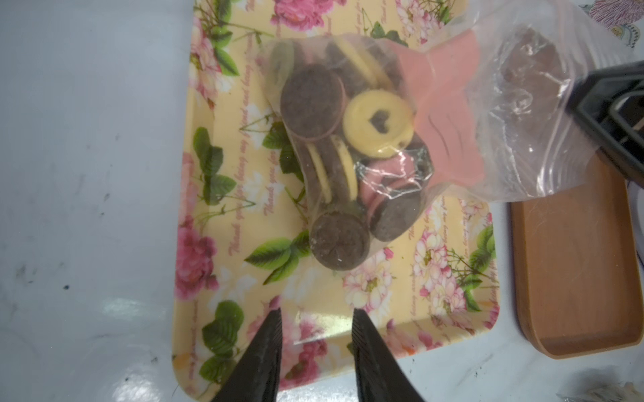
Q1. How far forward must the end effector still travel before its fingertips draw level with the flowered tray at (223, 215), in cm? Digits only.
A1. 3.7

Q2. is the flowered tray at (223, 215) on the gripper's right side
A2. Nope

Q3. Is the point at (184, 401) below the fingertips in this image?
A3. Yep

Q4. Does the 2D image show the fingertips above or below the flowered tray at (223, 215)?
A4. Below

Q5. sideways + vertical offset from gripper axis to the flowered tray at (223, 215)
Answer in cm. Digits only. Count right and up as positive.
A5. -4.9, 2.7

